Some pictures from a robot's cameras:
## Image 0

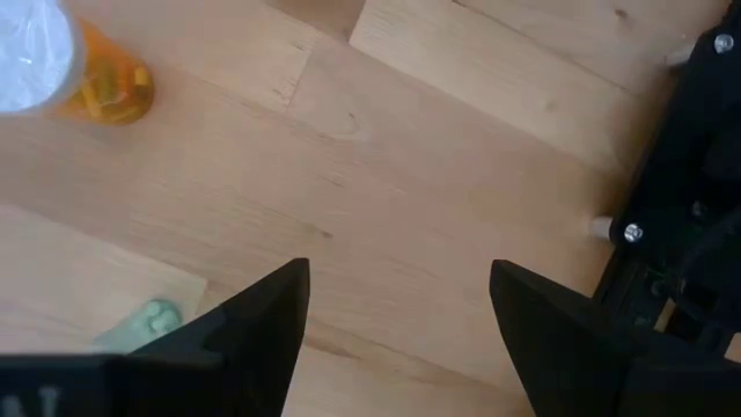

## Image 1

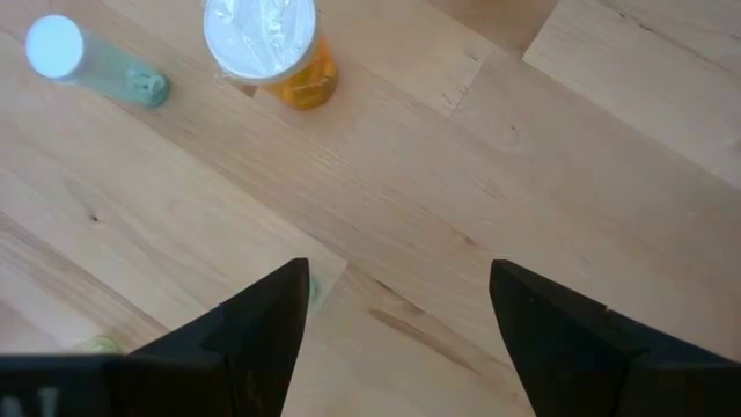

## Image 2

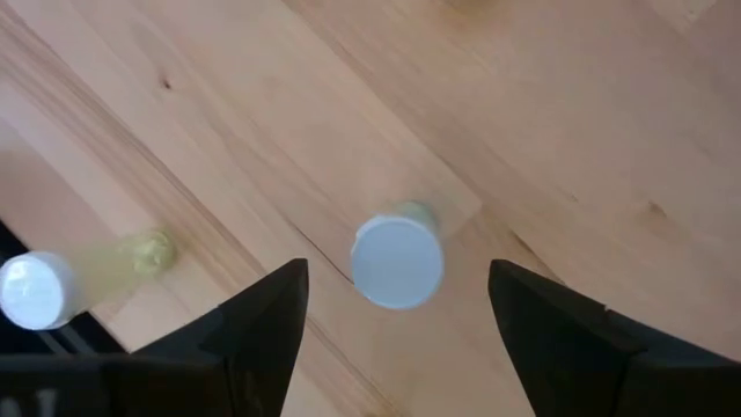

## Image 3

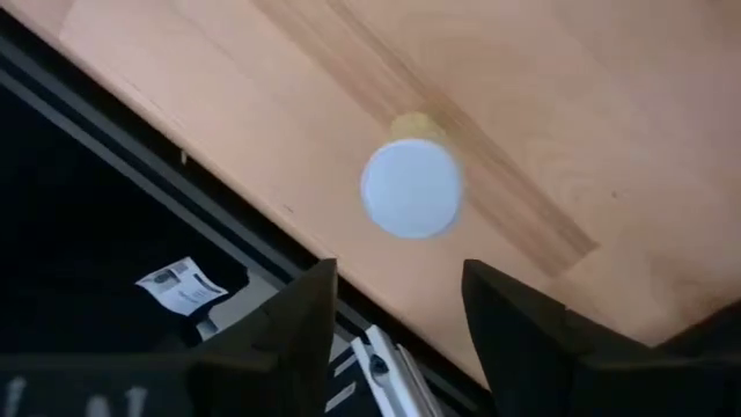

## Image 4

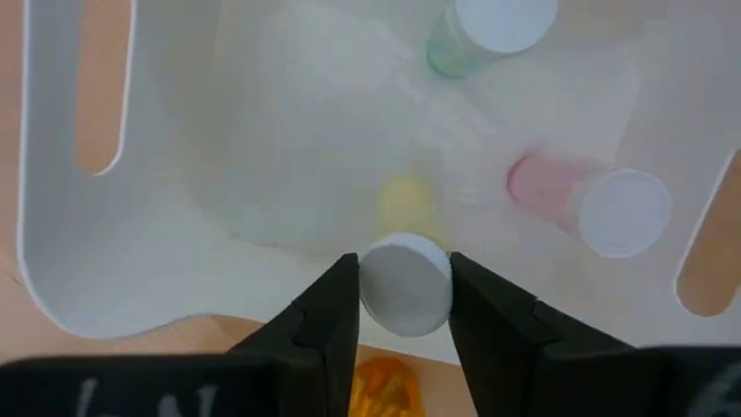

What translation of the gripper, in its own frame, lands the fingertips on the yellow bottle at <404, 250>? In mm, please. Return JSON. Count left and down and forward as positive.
{"left_mm": 2, "down_mm": -13, "forward_mm": -12}
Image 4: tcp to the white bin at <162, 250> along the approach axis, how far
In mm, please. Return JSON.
{"answer_mm": 30}
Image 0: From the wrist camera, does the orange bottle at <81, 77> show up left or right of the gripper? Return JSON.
{"answer": "left"}
